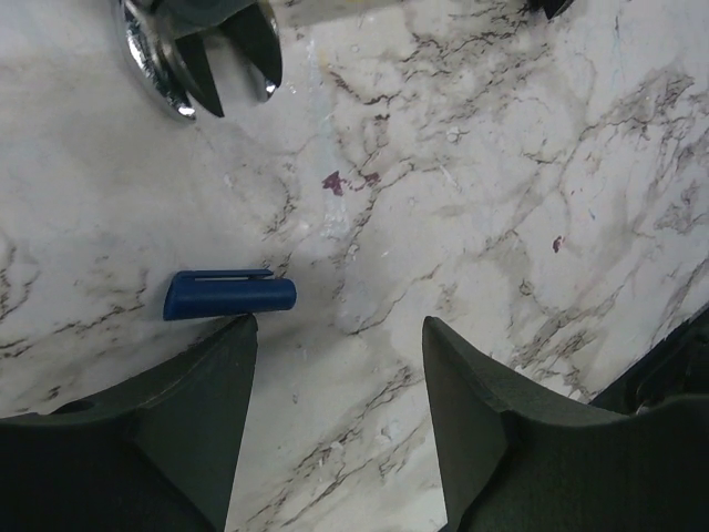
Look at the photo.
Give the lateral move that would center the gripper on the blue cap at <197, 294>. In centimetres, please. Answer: Left 4.2 cm.
